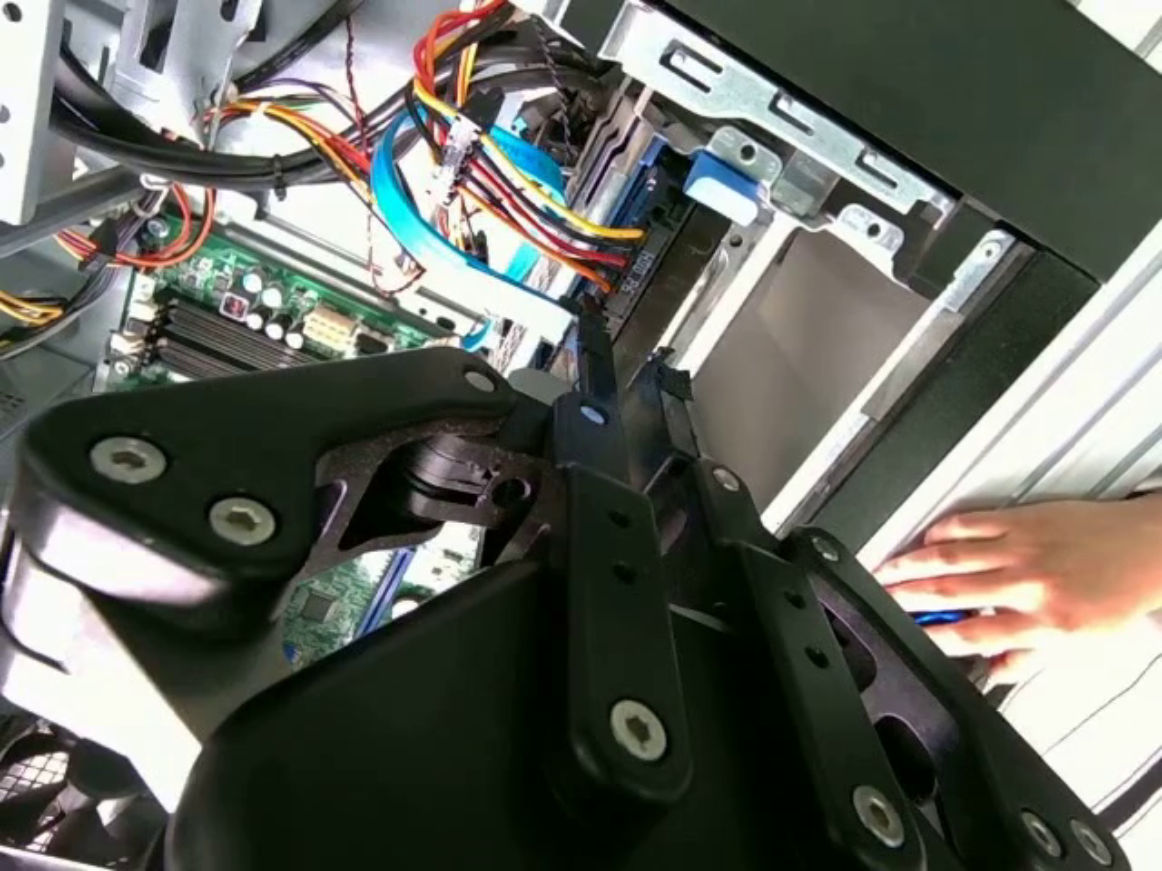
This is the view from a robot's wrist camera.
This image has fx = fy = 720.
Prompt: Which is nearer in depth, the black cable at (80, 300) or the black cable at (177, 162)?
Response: The black cable at (177, 162).

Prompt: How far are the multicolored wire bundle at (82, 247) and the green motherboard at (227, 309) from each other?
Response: 0.059 m.

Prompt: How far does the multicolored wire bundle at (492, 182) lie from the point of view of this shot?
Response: 0.158 m.

